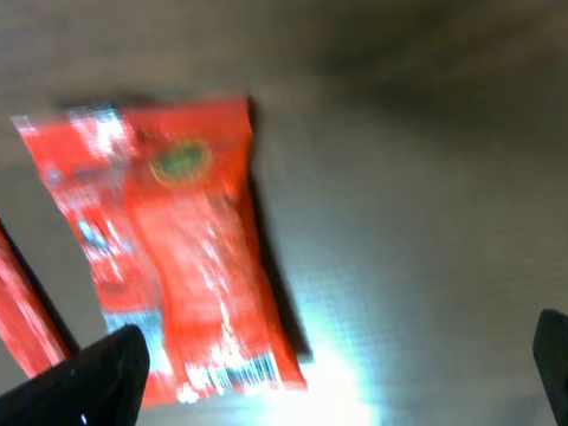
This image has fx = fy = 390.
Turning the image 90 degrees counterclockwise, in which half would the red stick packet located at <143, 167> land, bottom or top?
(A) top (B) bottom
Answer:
B
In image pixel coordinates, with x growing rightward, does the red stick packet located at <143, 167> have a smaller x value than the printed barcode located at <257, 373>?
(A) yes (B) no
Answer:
A
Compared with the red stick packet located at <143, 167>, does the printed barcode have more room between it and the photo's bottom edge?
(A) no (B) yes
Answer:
A
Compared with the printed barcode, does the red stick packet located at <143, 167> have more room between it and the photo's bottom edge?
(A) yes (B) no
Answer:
A
